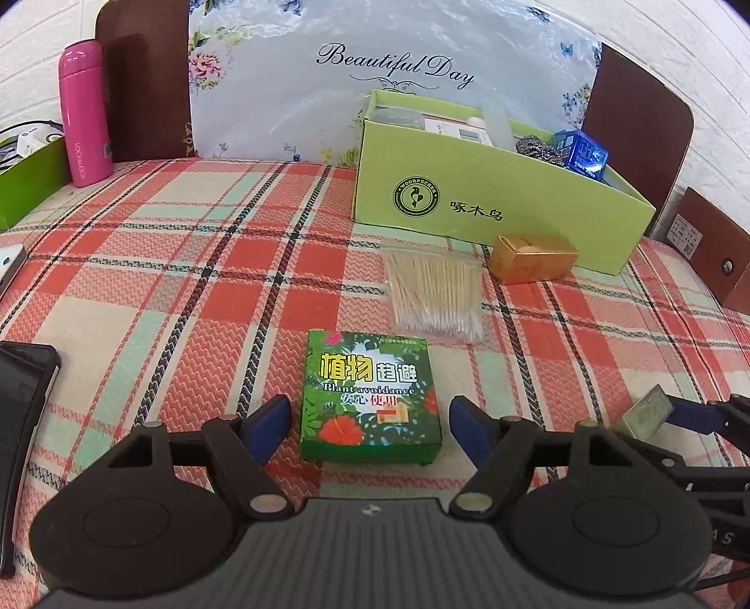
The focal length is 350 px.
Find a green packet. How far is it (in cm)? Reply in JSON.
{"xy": [368, 396], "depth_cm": 14.2}
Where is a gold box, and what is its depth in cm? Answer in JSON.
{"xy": [519, 258], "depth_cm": 23.2}
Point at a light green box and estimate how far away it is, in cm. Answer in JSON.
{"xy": [417, 180], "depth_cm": 24.4}
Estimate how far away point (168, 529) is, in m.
0.05
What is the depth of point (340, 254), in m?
0.24
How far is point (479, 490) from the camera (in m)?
0.06
